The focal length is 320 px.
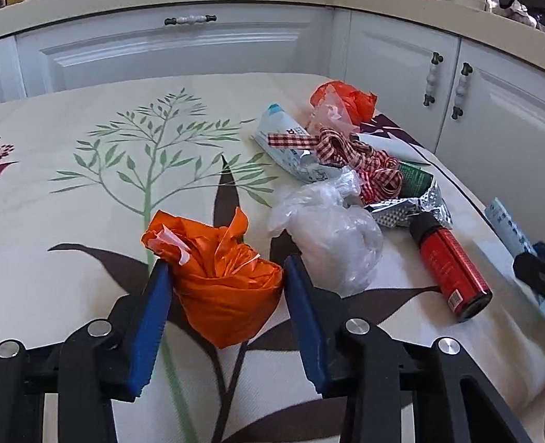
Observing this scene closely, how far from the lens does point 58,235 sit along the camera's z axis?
0.171m

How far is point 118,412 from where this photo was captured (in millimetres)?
101

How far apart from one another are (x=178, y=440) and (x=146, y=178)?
18.5cm

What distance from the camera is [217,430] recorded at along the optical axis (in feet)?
0.338

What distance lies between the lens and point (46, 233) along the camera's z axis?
169 mm

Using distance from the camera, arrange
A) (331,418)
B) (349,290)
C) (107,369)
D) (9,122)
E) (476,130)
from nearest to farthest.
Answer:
1. (107,369)
2. (331,418)
3. (349,290)
4. (9,122)
5. (476,130)

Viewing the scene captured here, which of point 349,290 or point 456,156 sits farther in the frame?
point 456,156

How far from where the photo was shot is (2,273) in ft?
0.452

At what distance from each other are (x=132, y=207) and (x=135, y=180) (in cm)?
3.4

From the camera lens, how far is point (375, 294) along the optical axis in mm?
162

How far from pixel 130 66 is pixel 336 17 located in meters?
0.572

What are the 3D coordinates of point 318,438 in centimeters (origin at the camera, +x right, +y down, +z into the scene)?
(2.1, 8.6, 10.3)

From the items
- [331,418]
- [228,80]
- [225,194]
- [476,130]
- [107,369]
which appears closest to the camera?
[107,369]

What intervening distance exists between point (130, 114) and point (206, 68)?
43.1 centimetres

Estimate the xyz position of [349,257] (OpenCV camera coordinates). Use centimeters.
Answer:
(3.5, 1.7, 14.0)

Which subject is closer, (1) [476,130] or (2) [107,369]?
(2) [107,369]

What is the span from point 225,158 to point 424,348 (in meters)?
0.216

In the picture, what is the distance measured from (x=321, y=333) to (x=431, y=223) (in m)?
0.131

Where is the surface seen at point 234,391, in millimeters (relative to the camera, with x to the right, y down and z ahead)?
(-13, 70, 117)

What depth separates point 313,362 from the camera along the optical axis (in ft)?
0.261

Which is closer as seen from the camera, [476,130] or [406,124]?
[476,130]

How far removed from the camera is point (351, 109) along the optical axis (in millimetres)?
274

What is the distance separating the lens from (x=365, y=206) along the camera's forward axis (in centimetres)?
18.9
